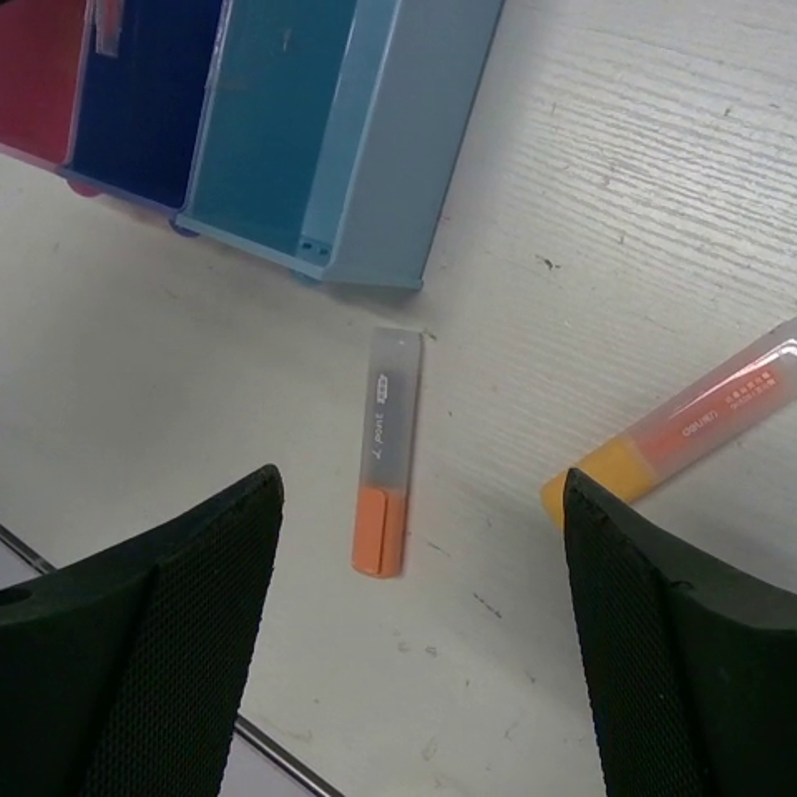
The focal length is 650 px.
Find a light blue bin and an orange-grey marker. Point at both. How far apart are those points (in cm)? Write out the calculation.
Light blue bin: at (339, 100), depth ≈ 29.7 cm
Orange-grey marker: at (394, 347), depth ≈ 29.2 cm
Difference in the image plane ≈ 11.7 cm
Depth difference = 29.7 - 29.2 = 0.5 cm
Straight-line distance = √(difference in the image plane² + depth difference²) = √(11.7² + 0.5²) = 11.7 cm
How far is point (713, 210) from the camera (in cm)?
23.9
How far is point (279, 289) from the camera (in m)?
0.33
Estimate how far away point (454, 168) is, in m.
0.28
